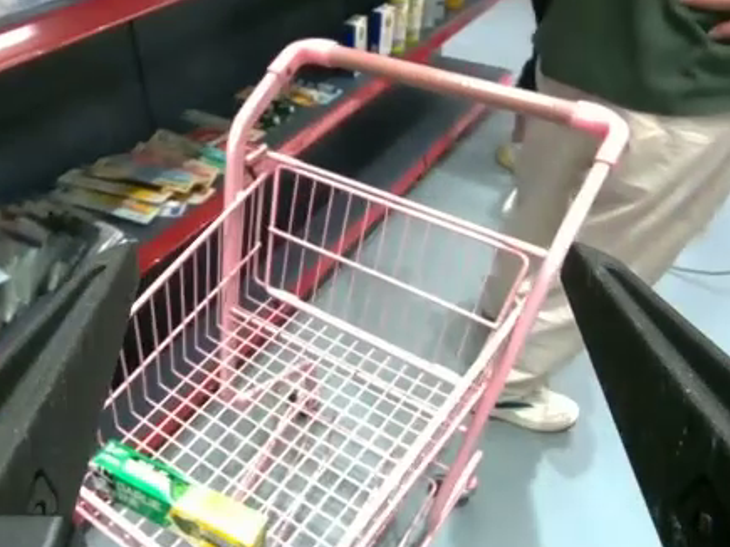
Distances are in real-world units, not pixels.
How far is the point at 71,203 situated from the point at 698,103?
1027 mm

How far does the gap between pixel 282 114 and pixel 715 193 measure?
2.910ft

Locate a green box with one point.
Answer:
(135, 474)

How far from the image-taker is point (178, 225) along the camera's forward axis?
3.411ft

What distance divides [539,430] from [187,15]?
124.8 cm

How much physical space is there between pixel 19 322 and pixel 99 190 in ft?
1.166

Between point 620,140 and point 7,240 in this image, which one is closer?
point 620,140

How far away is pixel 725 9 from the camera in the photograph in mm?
663

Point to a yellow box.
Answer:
[217, 522]

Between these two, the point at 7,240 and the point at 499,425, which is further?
the point at 499,425

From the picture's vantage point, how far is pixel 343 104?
1384 mm

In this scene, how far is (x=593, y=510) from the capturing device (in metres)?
1.209

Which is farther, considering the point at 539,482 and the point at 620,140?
the point at 539,482

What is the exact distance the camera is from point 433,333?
5.076 ft

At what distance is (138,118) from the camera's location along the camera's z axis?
1.218 m

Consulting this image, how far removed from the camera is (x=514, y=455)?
1.283 meters

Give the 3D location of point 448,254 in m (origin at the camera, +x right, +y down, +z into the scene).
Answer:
(0.244, -0.055, 1.753)

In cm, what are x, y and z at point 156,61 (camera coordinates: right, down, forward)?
(-47.5, -47.9, 121.1)

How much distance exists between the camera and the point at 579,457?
1.299 meters

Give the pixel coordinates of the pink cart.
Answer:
[443, 103]
